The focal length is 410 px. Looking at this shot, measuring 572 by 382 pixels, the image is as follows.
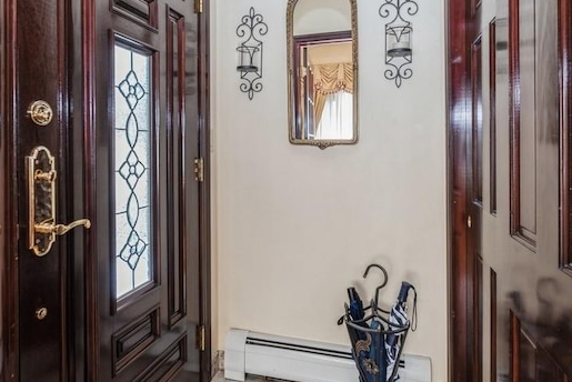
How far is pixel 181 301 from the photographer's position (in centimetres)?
192

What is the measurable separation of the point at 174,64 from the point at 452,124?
125 cm

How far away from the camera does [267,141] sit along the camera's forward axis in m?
2.18

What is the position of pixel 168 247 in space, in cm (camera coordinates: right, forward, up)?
(-52, 180, -24)

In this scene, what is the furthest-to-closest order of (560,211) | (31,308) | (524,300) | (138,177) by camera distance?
1. (138,177)
2. (31,308)
3. (524,300)
4. (560,211)

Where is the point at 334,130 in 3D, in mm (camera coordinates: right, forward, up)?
(243, 2074, 304)

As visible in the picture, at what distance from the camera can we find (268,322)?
2.25m

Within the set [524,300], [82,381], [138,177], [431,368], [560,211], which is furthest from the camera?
[431,368]

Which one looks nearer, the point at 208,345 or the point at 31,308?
the point at 31,308

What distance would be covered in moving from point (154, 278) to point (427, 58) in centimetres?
157

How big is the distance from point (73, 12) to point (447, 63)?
1.50m

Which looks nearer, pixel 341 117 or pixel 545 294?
pixel 545 294

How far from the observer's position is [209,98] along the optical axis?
211 centimetres

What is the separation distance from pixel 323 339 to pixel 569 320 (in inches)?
66.1

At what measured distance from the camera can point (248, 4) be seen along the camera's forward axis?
7.11ft

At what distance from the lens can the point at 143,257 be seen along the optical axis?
166 centimetres

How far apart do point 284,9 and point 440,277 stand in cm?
153

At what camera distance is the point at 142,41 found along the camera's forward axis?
156 cm

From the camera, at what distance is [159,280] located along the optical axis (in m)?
1.74

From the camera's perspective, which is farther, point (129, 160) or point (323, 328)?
point (323, 328)

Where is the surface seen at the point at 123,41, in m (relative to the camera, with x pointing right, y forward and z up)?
(-0.59, 1.46, 0.54)

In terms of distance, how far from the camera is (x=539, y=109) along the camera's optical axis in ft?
2.38

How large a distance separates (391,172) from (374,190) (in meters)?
0.12
